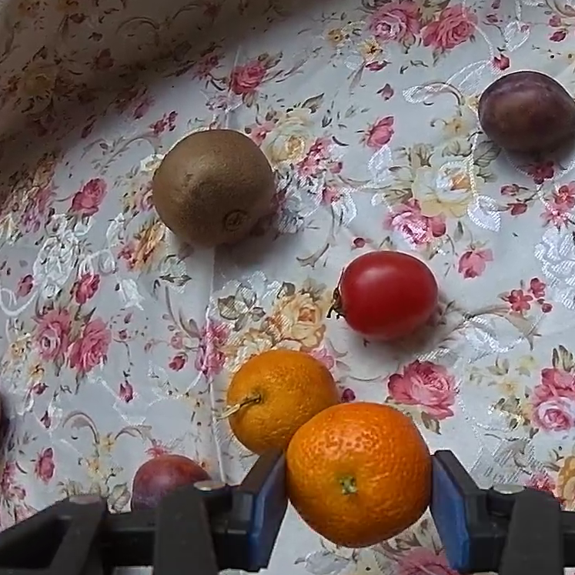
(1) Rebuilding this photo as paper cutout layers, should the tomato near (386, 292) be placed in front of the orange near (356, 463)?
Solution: No.
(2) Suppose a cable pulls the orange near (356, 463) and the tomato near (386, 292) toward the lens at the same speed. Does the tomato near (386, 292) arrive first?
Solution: No.
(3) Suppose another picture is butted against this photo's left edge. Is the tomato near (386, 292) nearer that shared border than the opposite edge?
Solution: No.
